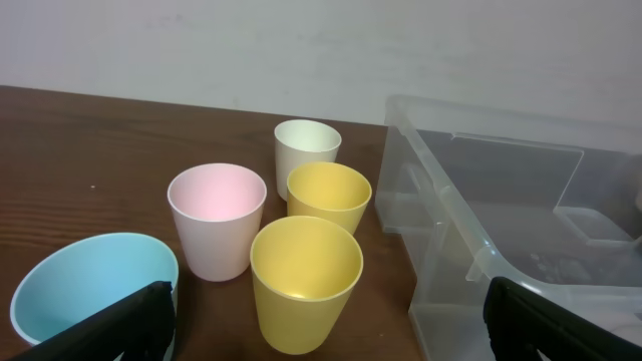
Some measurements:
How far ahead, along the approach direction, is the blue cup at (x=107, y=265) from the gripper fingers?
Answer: 0.092 m
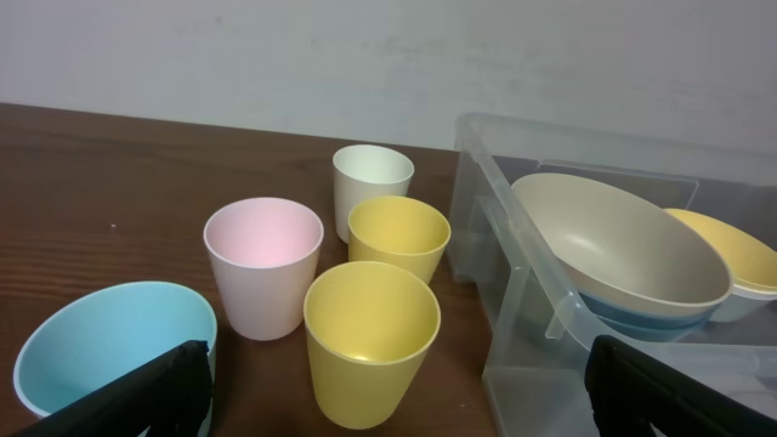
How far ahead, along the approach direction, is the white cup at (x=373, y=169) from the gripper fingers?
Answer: 0.309 m
